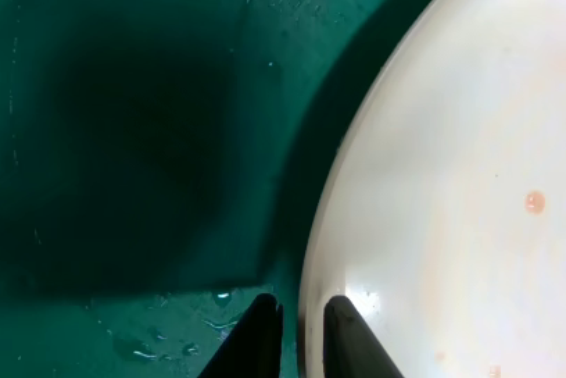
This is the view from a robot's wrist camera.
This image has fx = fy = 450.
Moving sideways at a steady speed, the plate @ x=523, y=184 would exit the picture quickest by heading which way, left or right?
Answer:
Right
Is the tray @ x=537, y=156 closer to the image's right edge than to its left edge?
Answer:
Yes
